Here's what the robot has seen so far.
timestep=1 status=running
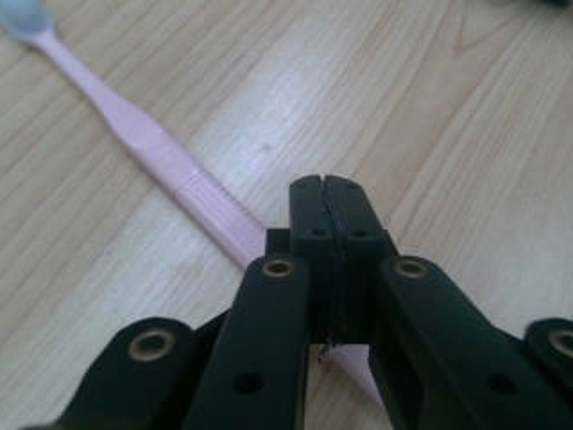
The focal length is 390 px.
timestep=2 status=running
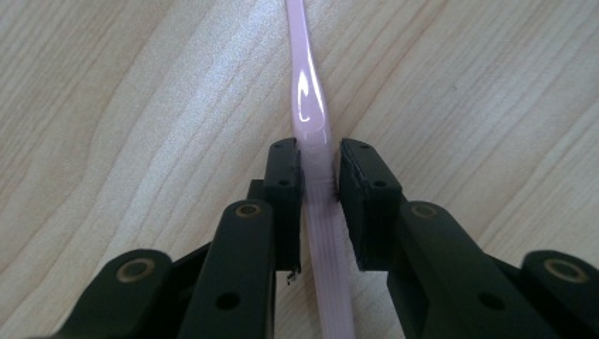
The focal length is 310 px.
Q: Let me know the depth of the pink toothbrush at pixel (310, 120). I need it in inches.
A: 3.9 in.
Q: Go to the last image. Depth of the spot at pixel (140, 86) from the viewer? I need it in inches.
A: 4.2 in.
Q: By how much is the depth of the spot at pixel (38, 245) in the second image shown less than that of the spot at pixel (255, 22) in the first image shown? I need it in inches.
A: 1.0 in.
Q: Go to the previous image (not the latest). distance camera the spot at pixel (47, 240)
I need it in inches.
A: 4.4 in.
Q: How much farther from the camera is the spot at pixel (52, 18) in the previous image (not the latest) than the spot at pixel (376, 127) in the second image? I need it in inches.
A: 0.9 in.
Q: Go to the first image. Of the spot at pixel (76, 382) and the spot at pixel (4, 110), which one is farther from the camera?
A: The spot at pixel (4, 110).
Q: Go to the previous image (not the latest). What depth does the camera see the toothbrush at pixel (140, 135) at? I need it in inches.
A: 4.9 in.
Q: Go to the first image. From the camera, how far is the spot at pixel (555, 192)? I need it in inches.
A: 5.0 in.
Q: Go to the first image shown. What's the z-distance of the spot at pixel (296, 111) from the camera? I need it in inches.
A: 5.1 in.
